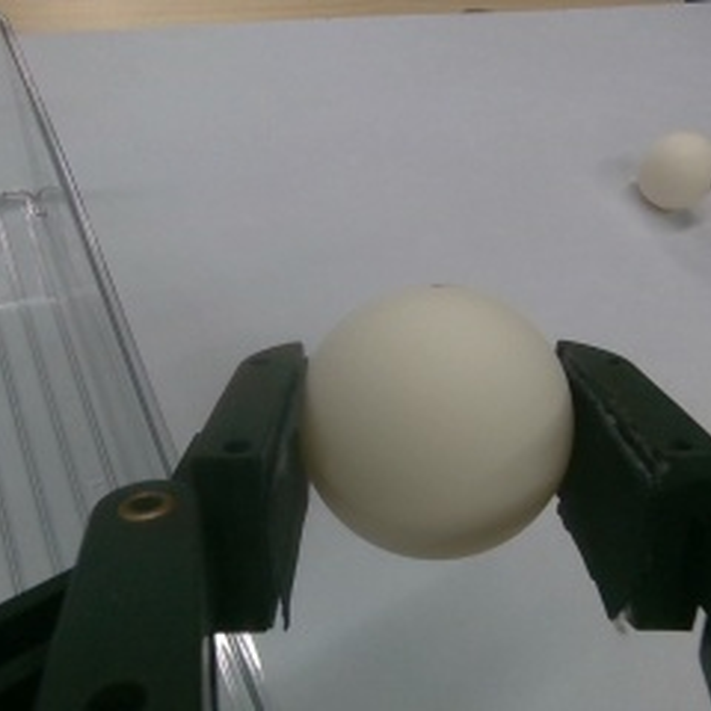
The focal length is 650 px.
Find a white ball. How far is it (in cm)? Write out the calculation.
Position in the image: (679, 170)
Opposite edges: (653, 145), (704, 196)
Size in pixels = √((704 − 653)² + (196 − 145)²) = 72 px
Physical size ≈ 3.6 cm
Depth = focal length × physical size ÷ size in pixels = 650 × 3.6 ÷ 72 = 32.5 cm
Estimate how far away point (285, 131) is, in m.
0.316
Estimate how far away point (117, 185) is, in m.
0.271
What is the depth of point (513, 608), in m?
0.199
